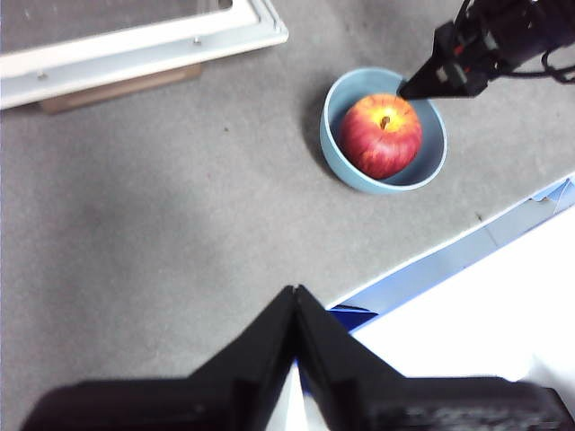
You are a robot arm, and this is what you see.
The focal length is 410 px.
Question: Do you know how far the fingertips are from the bowl located at (431, 162)?
(A) 29 centimetres (B) 16 centimetres (C) 50 centimetres (D) 87 centimetres
Answer: (A)

